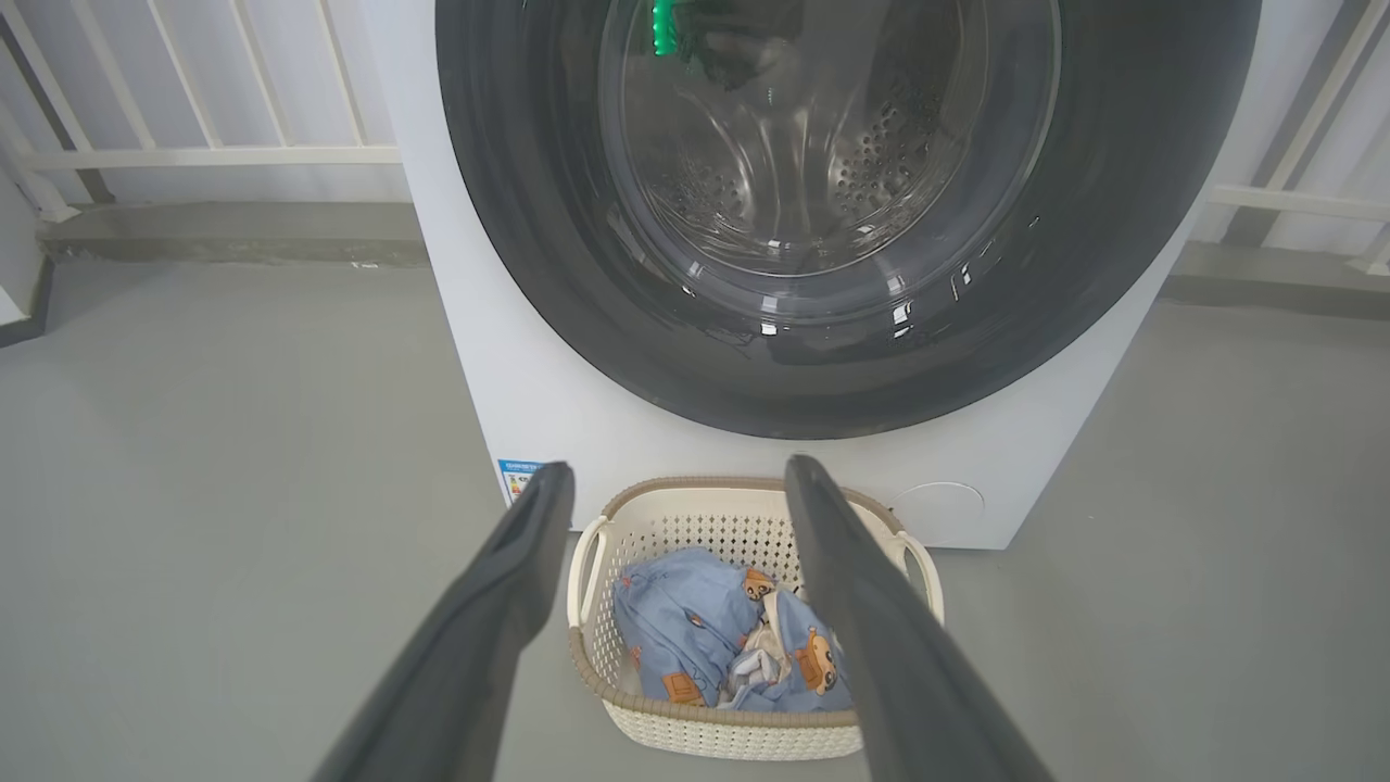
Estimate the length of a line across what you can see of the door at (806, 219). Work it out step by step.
Physical size: about 45.5 cm
Opposite edges: (481, 219), (1179, 219)
Size in pixels = 1179 - 481 = 698 px
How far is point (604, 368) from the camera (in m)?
0.443
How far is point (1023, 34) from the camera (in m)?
0.319
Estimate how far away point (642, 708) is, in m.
0.365
